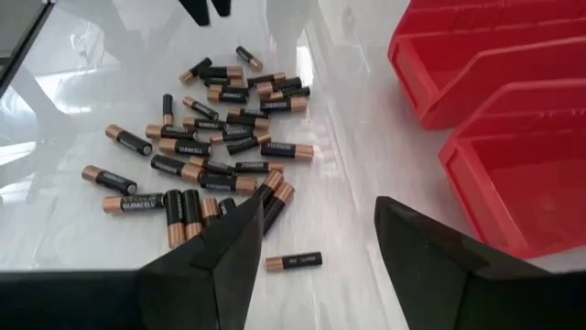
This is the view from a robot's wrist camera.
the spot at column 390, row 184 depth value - 0.27 m
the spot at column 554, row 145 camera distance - 0.25 m
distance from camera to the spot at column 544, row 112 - 0.21 m
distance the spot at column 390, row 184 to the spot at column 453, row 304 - 0.21 m
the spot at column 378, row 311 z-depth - 0.21 m
